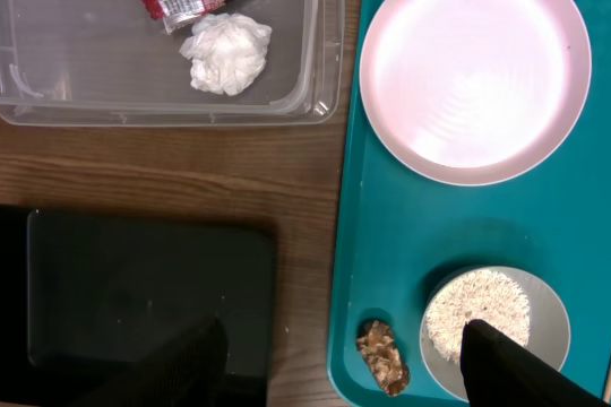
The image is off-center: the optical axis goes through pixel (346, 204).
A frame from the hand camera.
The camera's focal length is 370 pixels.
Give the vector from the gripper fingertips to the white tissue in inches, in the camera frame with x right, y down, z forward. Answer: (-3.7, -6.3, 7.8)
